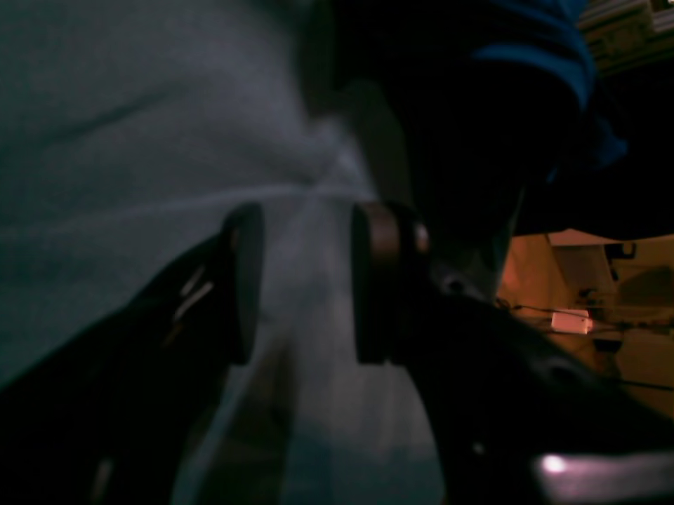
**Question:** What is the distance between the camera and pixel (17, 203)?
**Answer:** It's 8.1 centimeters away.

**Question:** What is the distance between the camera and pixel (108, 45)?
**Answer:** It's 9.5 centimeters away.

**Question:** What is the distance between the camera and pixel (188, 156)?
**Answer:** It's 11.0 centimeters away.

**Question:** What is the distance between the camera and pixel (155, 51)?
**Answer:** It's 10.3 centimeters away.

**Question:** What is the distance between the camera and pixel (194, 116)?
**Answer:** It's 11.2 centimeters away.

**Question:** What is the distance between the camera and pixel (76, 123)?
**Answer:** It's 9.0 centimeters away.

